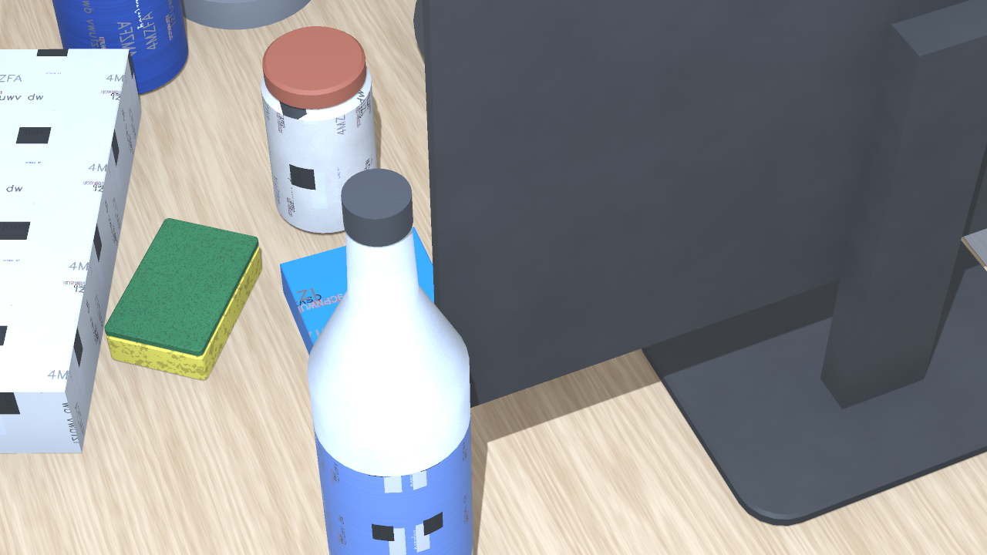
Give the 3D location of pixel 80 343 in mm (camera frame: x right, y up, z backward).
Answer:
(-236, -38, -1080)

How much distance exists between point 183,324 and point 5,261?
10.9cm

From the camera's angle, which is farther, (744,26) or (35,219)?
(35,219)

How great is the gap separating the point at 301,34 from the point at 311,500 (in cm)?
28.3

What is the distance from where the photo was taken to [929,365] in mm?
1110

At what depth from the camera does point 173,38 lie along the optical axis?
1.266m

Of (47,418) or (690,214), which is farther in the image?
(47,418)

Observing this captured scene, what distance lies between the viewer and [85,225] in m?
1.122

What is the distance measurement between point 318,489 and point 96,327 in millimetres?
174

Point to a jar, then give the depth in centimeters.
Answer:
[317, 122], 111.8 centimeters

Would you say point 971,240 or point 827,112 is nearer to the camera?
point 827,112

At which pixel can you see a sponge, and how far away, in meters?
[184, 298], 1.122 meters

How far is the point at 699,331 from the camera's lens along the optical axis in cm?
112.8

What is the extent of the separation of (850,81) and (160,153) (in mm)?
509

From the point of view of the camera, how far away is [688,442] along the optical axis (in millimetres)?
1086

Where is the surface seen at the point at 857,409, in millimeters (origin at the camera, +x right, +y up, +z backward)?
(209, -76, -1089)

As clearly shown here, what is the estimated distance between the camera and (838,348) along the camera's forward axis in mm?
1068

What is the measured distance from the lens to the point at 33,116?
3.888 feet

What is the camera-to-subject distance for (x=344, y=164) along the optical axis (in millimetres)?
1149
